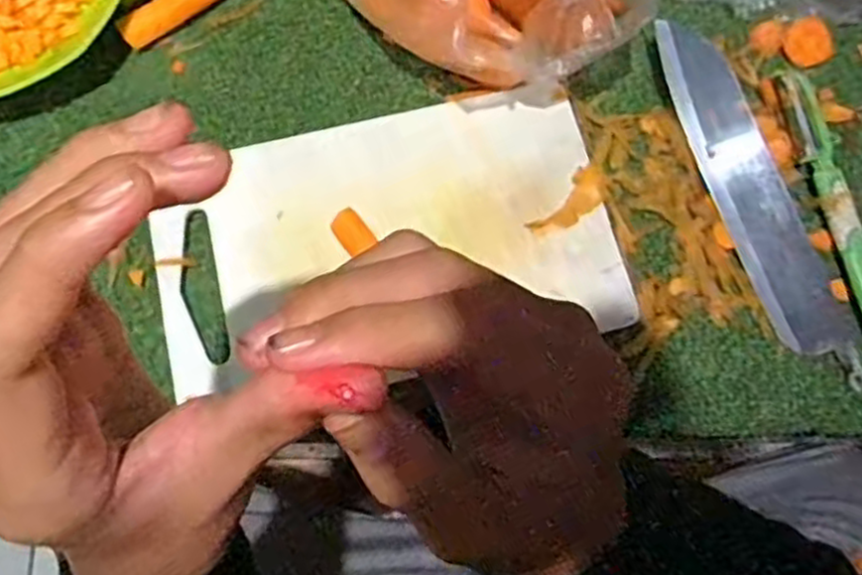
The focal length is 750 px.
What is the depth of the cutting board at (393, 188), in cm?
40.4
